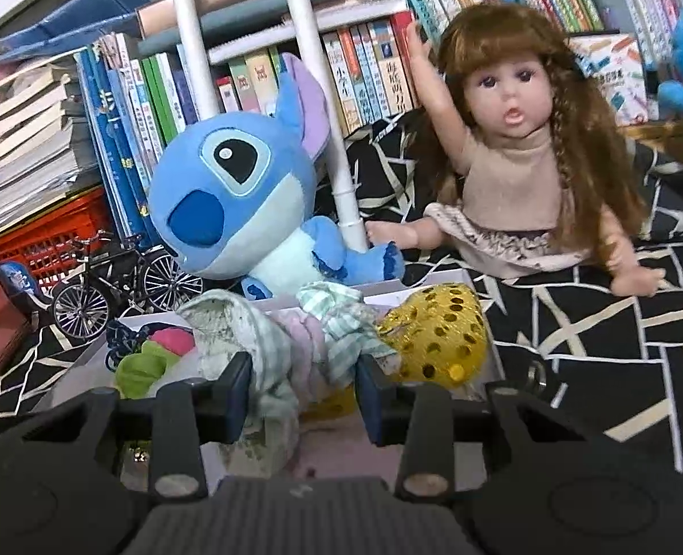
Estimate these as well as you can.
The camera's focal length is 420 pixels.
So how far away from us is the pale green cloth at 269,351 in this picture? 12.8 cm
closer one? the point at 516,43 / the point at 190,447 the point at 190,447
Find the depth of the point at 572,345. 24.4 cm
